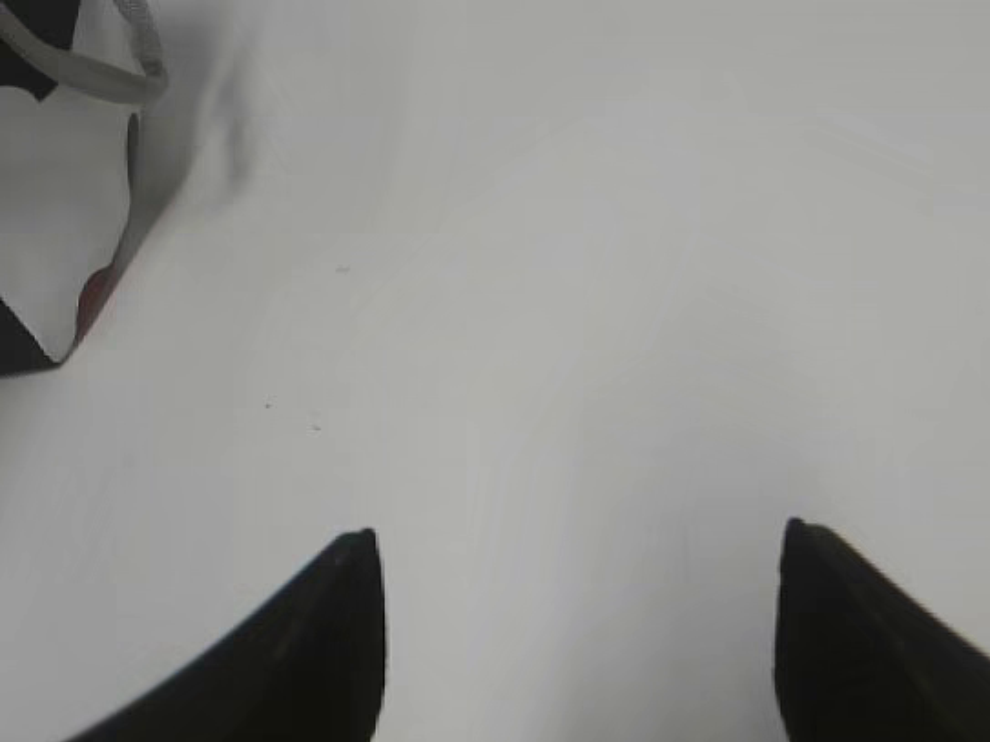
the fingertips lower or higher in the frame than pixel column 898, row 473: lower
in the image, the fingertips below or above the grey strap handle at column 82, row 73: below
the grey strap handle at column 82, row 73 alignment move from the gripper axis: 21 cm to the left and 4 cm up
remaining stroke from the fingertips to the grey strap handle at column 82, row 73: 32 cm
